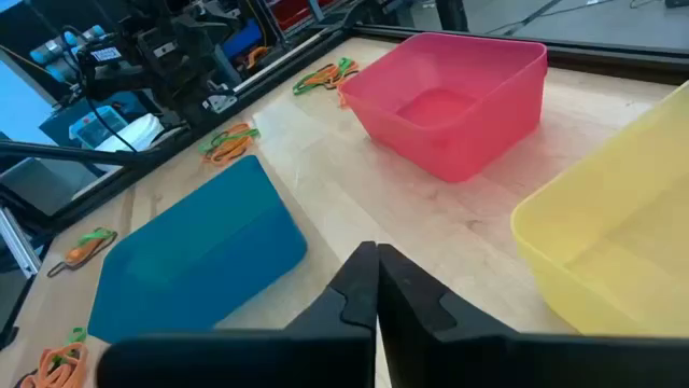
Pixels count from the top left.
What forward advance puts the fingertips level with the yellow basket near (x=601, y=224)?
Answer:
About 100 mm, forward only.
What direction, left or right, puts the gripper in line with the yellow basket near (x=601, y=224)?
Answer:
Going by the photo, right.
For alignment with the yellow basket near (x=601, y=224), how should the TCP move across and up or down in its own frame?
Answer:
Go 148 mm right and 37 mm down.
